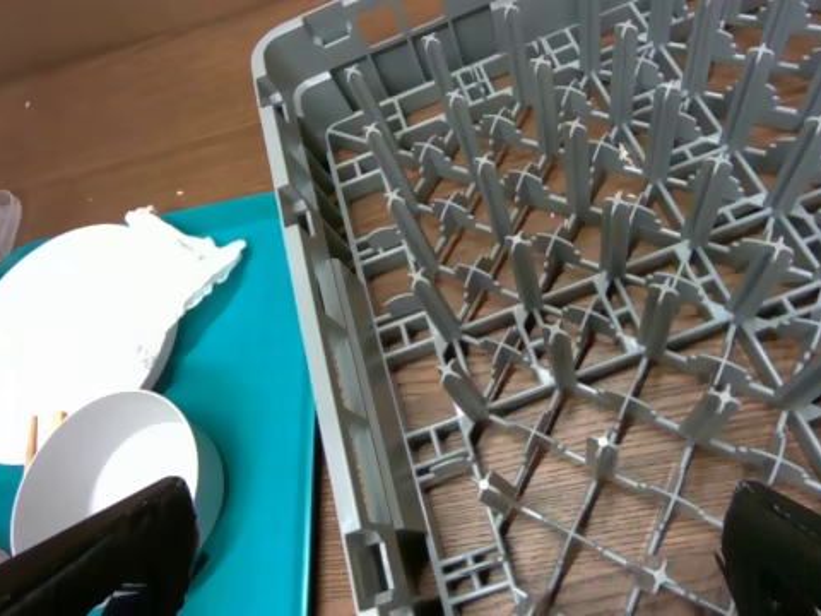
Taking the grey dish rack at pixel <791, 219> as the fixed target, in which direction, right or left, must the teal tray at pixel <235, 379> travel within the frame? Right.
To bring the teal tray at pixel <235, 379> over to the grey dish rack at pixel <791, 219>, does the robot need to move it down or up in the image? Up.
